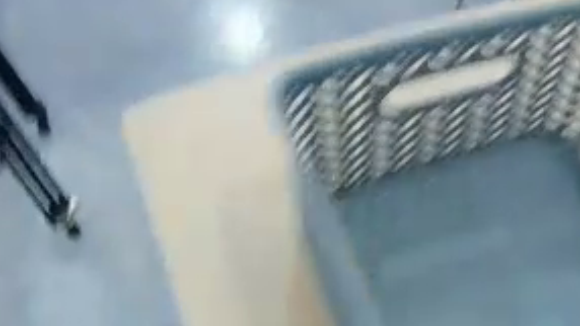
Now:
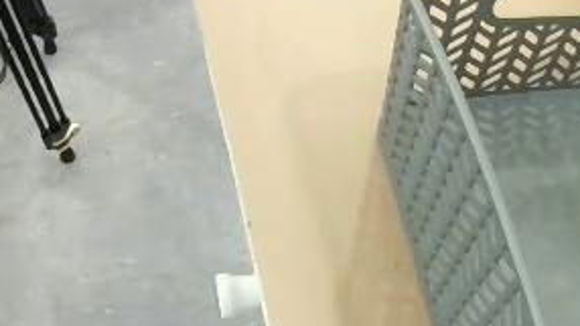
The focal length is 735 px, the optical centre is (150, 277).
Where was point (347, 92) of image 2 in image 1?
[274, 188]
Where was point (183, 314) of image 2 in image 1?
out of view
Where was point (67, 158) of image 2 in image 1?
[73, 234]
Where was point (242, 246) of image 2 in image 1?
hidden
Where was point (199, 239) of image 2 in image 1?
hidden
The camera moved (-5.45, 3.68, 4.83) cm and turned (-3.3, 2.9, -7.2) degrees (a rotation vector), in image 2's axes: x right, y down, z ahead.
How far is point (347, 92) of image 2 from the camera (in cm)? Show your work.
In image 1: (274, 188)
Lens distortion: too large to triangulate
Depth ≈ 42.9 cm
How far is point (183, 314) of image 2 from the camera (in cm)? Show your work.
In image 1: out of view, so can't triangulate
Depth ≈ 132.0 cm
